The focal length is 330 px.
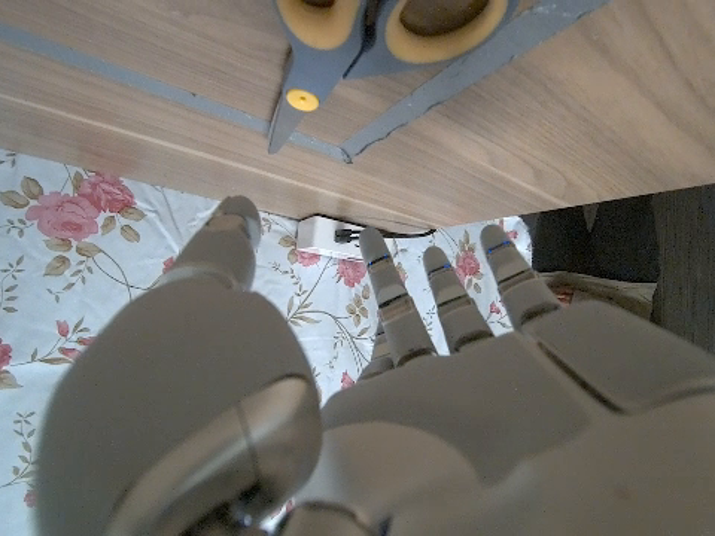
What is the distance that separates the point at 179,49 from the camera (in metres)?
0.172

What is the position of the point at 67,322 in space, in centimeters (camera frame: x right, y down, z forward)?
(-33.7, 5.9, 39.6)

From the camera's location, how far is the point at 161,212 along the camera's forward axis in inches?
17.46

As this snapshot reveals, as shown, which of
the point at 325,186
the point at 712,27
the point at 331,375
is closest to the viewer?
the point at 712,27

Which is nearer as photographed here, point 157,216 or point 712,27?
point 712,27

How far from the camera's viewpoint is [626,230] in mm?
1056

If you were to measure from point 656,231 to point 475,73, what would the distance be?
1.356 m

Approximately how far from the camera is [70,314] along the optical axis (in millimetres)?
397

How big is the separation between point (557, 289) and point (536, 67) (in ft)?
3.819

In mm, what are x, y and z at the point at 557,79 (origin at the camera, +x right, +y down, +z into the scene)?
(94, -81, 154)

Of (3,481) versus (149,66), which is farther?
(3,481)

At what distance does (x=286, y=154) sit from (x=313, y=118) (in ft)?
0.231

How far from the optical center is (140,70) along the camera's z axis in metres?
0.195

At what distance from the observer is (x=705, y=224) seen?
1.049 metres

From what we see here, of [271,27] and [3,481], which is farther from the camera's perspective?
[3,481]

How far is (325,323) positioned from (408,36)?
0.455 m

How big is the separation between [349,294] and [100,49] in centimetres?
43.8

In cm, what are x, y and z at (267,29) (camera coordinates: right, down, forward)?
(-4.0, -9.7, 15.0)

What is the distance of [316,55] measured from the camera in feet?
0.455

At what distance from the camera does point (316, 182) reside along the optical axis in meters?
0.348

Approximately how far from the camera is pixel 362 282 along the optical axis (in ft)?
1.942

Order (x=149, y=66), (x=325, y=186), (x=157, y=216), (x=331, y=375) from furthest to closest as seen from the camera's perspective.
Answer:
1. (x=331, y=375)
2. (x=157, y=216)
3. (x=325, y=186)
4. (x=149, y=66)

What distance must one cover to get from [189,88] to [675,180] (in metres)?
0.336
